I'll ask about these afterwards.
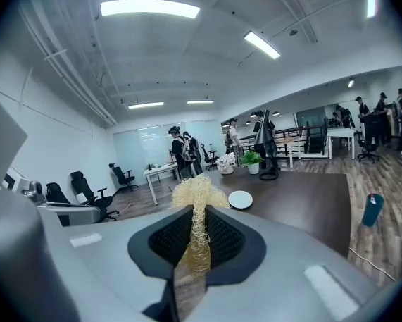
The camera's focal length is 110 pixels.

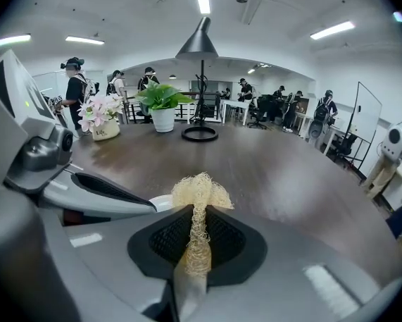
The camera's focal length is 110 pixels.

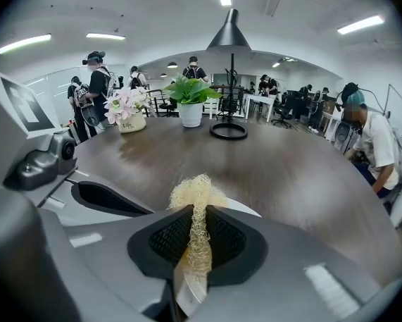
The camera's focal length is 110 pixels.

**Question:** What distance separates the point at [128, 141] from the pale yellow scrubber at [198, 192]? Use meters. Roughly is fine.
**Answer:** 0.3 m

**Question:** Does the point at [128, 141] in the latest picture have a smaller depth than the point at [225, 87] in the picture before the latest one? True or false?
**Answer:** true

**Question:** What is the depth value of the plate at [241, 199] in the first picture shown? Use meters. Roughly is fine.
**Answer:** 0.5 m

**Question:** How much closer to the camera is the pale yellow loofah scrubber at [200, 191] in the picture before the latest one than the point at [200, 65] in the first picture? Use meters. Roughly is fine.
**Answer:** 2.6 m

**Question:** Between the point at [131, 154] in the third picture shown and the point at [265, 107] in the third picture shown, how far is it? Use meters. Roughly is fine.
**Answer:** 4.1 m

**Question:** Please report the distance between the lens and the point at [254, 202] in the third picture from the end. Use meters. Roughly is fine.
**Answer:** 0.5 m

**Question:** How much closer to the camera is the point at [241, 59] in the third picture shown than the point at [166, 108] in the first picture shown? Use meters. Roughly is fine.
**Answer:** 1.7 m

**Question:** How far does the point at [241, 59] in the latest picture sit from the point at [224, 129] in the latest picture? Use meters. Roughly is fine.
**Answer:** 4.5 m

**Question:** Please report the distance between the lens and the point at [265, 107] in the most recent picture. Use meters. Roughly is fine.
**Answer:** 3.1 m

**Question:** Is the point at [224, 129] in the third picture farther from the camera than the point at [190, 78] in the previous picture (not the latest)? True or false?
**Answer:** false

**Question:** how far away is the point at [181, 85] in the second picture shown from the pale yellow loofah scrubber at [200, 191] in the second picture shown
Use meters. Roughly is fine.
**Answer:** 4.7 m

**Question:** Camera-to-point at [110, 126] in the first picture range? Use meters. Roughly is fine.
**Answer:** 3.6 m

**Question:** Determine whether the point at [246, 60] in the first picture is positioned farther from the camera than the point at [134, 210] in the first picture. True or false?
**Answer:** true

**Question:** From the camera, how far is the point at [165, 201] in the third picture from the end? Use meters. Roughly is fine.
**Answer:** 2.3 m

